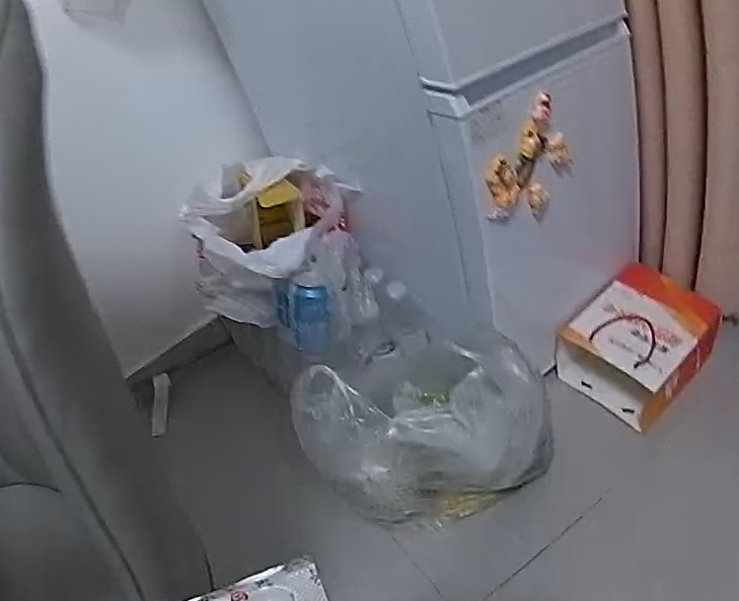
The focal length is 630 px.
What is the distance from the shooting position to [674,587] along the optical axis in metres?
0.766

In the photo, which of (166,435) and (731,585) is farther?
(166,435)

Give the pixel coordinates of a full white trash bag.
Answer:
(277, 239)

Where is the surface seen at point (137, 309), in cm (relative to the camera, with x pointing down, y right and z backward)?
(0.8, -45.9, -119.2)

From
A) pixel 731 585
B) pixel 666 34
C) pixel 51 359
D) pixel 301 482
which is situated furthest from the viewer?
pixel 301 482

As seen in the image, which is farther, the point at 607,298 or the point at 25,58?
the point at 607,298

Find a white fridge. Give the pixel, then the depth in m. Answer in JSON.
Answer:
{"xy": [510, 26], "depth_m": 0.730}

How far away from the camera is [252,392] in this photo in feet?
4.018

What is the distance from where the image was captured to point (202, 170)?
1168mm

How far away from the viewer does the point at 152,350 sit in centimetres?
125.0

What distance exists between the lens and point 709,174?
3.066 ft

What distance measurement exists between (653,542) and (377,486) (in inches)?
17.25

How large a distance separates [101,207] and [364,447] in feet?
2.129

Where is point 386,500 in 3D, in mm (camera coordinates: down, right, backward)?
(291, 30, -890)

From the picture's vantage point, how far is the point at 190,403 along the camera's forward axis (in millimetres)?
1236

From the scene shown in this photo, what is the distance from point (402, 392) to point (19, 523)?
537 millimetres

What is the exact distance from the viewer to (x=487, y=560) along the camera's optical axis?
0.859m

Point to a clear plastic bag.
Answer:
[429,422]

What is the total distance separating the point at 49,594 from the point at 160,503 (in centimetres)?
20.3

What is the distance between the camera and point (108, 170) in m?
1.052
